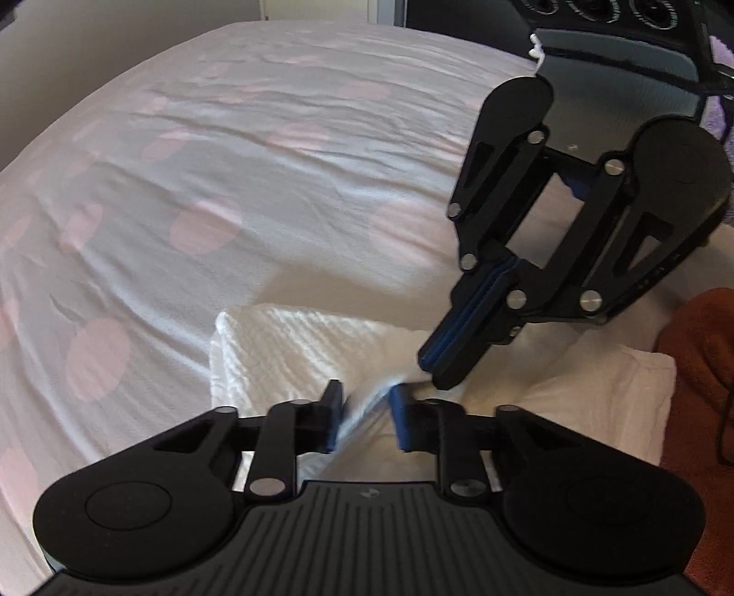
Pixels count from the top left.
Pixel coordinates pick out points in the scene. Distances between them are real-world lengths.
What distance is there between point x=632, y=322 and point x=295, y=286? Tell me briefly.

27.4 cm

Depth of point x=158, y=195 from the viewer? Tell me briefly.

I'd estimate 30.0 cm.

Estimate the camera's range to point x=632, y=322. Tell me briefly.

I'd say 22.3 cm.

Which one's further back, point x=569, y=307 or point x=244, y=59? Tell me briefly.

Point x=244, y=59 is deeper.

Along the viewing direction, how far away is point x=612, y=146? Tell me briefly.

Looks like 8.7 cm.

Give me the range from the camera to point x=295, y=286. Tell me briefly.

I'd estimate 24.1 cm.

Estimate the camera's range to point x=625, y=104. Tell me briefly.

It's about 8.3 cm away.

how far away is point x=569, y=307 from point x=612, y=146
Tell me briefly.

Around 6.0 cm, point to point.

